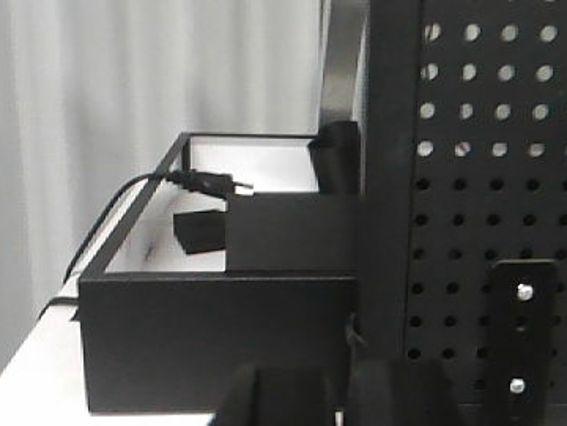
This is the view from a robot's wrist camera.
Query: Now determine: the spot at (106,101) or the black box at pixel (224,308), which is farther from the camera? Reply in plain English.
Result: Looks like the spot at (106,101).
Query: What is the direct line distance between the black box at pixel (224,308) and the spot at (432,79)? Reply in plain English.
Result: About 14.9 cm apart.
Query: If you measured straight from the spot at (476,147) to the spot at (93,409) with a ruler, what would you get? Reply in plain English.
Result: It comes to 22.7 cm.
Query: How far back from the lens is the spot at (315,59)? Reply in plain English.
Result: The spot at (315,59) sits about 102.3 cm away.
Query: checking depth order, the spot at (476,147) or the spot at (281,108) nearer the camera? Reply in plain English.
Result: The spot at (476,147) is in front.
Query: Work out whether the spot at (93,409) or the spot at (403,90) is the more distant one. Reply in plain English.
Result: the spot at (93,409)
Query: How far away does the spot at (432,79) sit from the point where this was shot? Reply in plain English.
Result: Its depth is about 31.6 cm.
